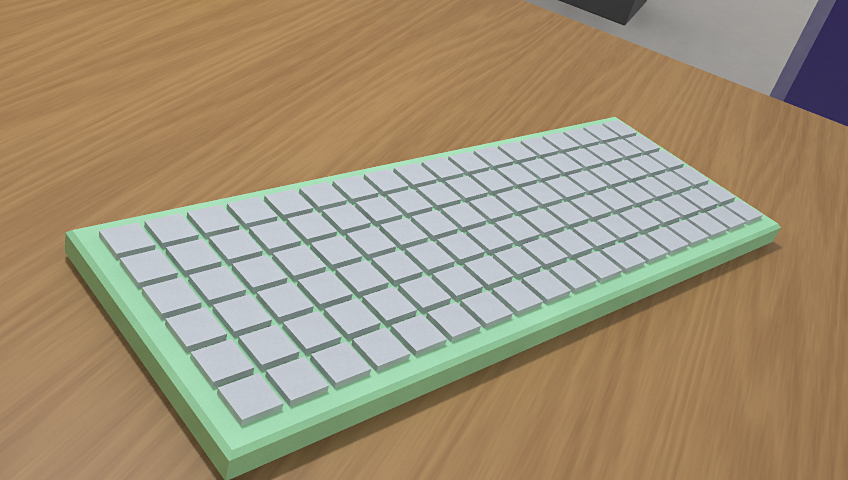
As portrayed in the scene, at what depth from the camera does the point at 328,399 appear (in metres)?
0.307

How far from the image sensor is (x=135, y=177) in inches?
16.19

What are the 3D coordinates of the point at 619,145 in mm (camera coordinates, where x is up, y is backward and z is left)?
(57, -529, -118)

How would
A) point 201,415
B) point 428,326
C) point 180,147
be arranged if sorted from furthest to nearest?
point 180,147 → point 428,326 → point 201,415

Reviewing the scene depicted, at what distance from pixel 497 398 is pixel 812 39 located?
1836 mm

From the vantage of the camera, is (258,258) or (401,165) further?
(401,165)

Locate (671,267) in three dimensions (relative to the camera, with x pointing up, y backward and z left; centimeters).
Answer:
(-1.4, -43.5, -12.3)

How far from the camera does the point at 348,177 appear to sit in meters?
0.424

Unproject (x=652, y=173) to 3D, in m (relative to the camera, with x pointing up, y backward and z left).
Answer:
(0.039, -0.510, -0.133)

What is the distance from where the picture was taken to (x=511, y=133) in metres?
0.546

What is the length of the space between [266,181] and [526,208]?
13.1 cm

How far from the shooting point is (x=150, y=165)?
0.422 metres

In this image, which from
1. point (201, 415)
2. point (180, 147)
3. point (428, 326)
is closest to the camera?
point (201, 415)

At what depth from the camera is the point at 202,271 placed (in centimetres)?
34.6

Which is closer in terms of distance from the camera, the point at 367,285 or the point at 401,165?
the point at 367,285

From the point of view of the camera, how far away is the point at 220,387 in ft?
0.969

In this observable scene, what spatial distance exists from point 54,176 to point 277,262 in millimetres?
119

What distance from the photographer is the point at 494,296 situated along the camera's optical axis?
1.228 feet

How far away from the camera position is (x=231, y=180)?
1.406ft

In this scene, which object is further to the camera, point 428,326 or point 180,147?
point 180,147

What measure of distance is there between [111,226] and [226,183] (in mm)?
80

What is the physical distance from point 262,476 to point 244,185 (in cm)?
17.6

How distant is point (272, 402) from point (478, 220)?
0.161 metres
